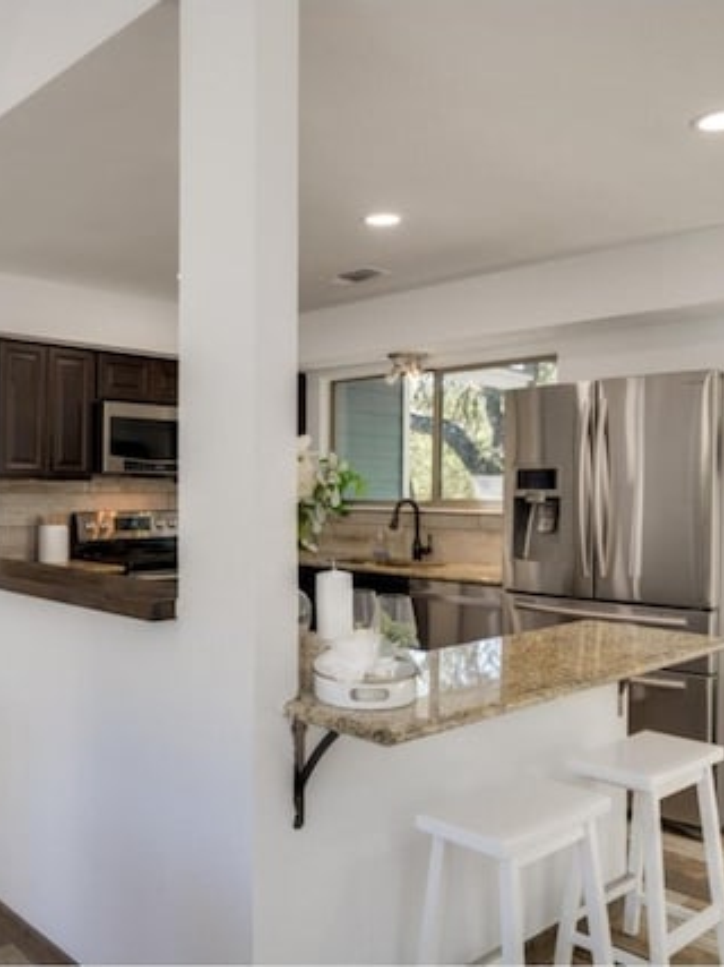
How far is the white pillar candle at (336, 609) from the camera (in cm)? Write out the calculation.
Edge pixels: (334, 568), (334, 639)
Physical span ~ 16.8 cm
Apparent span = 639 - 568 = 71 px
Focal length ~ 880 px
Depth = focal length * physical span / apparent span = 880 * 16.8 / 71 = 208.2 cm
